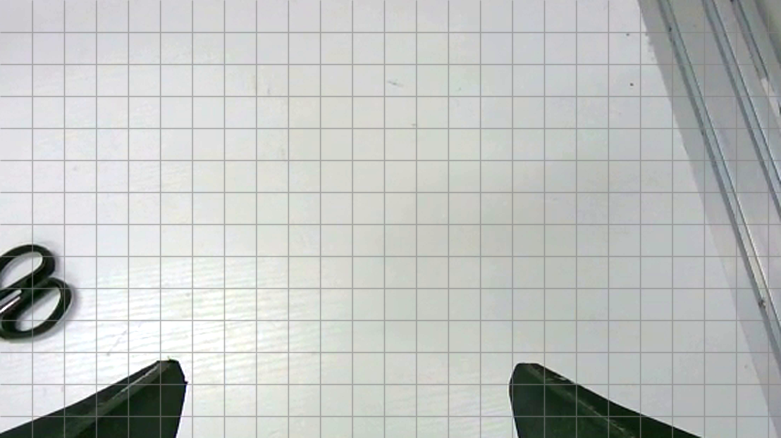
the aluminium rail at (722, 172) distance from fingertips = 333 millimetres
